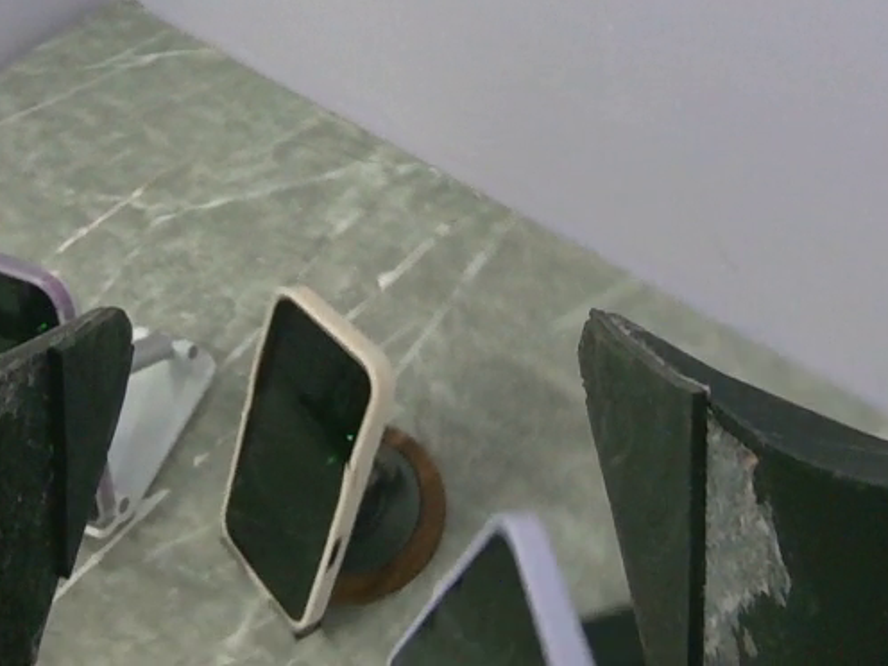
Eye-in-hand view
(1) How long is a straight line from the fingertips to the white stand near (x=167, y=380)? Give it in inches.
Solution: 14.2 inches
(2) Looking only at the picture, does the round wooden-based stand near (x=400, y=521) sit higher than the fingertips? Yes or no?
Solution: No
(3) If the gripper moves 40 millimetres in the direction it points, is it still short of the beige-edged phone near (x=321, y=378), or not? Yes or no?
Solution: Yes
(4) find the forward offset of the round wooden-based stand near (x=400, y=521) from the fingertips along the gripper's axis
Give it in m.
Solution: 0.058 metres
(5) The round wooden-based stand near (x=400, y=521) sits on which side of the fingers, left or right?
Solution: Right
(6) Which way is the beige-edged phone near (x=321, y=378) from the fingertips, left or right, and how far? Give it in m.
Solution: Left: 0.021 metres
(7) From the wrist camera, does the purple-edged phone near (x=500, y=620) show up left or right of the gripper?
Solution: Right
